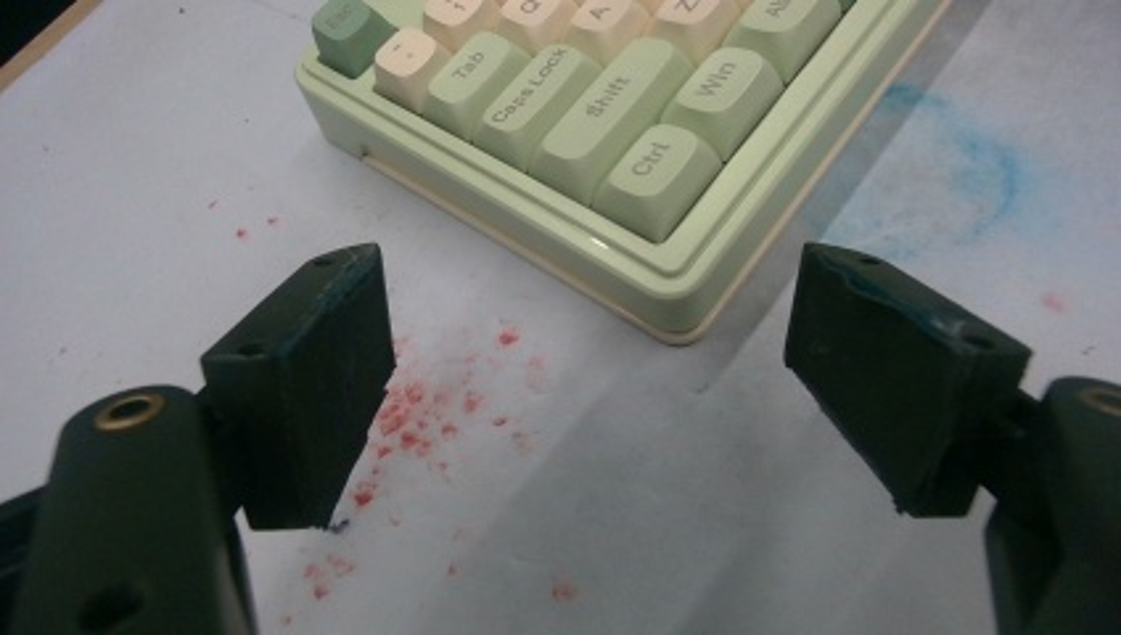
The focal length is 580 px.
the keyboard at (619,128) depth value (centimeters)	12
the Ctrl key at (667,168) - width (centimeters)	2
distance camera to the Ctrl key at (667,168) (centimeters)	11
